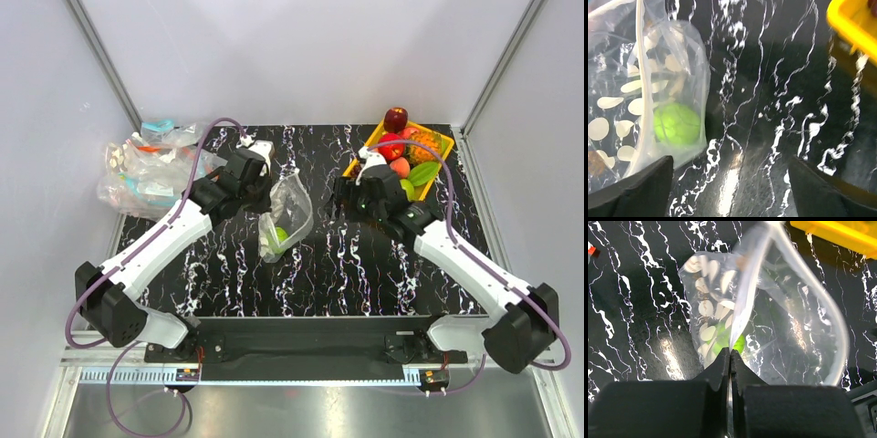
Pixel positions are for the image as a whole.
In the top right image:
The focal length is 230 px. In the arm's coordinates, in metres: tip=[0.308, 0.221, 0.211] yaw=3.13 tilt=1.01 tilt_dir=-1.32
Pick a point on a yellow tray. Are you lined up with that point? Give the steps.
Yellow tray: pixel (862, 38)
Going straight down, the gripper lands at: (784, 156)
Gap right in the picture ≈ 0.099 m
Gap up in the picture ≈ 0.125 m
Picture right, in the arm's axes = (cos(yaw), sin(yaw)) = (cos(3.13), sin(3.13)) = (-1.000, 0.012)
Picture up, in the arm's axes = (-sin(yaw), cos(yaw)) = (-0.012, -1.000)
Move = gap right × picture right + gap up × picture up = 0.099 × (-1.000, 0.012) + 0.125 × (-0.012, -1.000) = (-0.101, -0.124) m
New position = tip + move = (0.308, 0.221) + (-0.101, -0.124) = (0.207, 0.097) m
Distance to move = √((-0.101)² + (-0.124)²) = 0.160 m
Lined up (within 0.02 m)? 0.160 ≥ 0.02, so no
